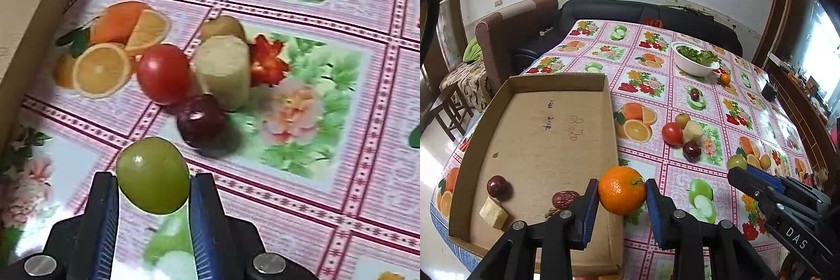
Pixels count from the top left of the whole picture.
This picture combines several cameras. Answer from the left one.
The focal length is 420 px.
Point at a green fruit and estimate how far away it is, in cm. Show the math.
Location: (153, 174)
Edge pixels: (138, 141), (169, 214)
Span in pixels = √((169 - 138)² + (214 - 141)²) = 79 px
Physical span ≈ 2.4 cm
Distance = focal length × physical span / span in pixels = 420 × 2.4 / 79 = 12.8 cm
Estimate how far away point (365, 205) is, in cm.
17.3
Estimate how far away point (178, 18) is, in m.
0.294
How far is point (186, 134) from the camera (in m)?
0.212
